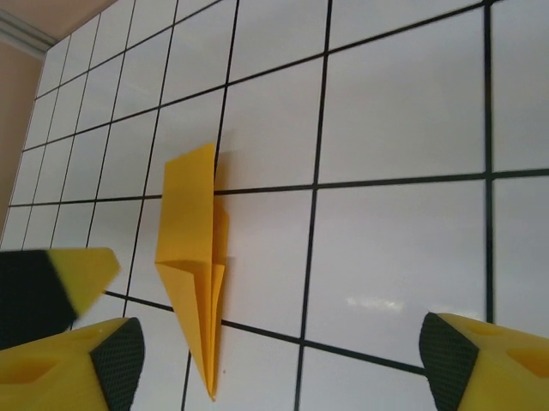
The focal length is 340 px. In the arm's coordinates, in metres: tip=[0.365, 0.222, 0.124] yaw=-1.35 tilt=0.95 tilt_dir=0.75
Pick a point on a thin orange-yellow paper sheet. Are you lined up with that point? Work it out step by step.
Thin orange-yellow paper sheet: at (191, 248)
Where the gripper would land if lowered straight down: (403, 324)
Error right in the image ≈ -0.159 m
Error up in the image ≈ 0.060 m
Image right, in the arm's axes = (cos(yaw), sin(yaw)) = (cos(-1.35), sin(-1.35)) = (0.219, -0.976)
Image up, in the arm's axes = (-sin(yaw), cos(yaw)) = (0.976, 0.219)
Move = error right × image right + error up × image up = -0.159 × (0.219, -0.976) + 0.060 × (0.976, 0.219) = (0.024, 0.168) m
Goal = tip + move = (0.365, 0.222) + (0.024, 0.168) = (0.389, 0.390) m
Distance to move = √(0.024² + 0.168²) = 0.170 m
Lined up (within 0.02 m)? 0.170 ≥ 0.02, so no
